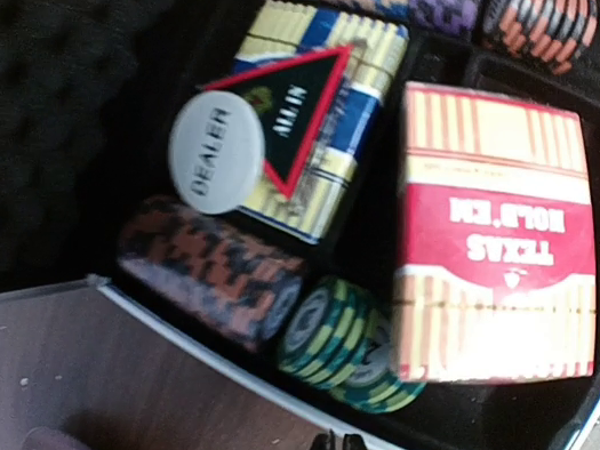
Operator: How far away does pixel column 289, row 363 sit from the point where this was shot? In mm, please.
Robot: Depth: 122 mm.
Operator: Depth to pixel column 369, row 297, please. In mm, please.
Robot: Approximately 129 mm.
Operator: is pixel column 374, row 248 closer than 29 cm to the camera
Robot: yes
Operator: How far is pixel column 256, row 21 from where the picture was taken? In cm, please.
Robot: It's roughly 15.3 cm from the lens.
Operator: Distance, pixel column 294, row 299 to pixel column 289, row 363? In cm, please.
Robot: Somewhere around 2.3 cm.
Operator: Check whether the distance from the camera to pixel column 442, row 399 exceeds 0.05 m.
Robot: yes
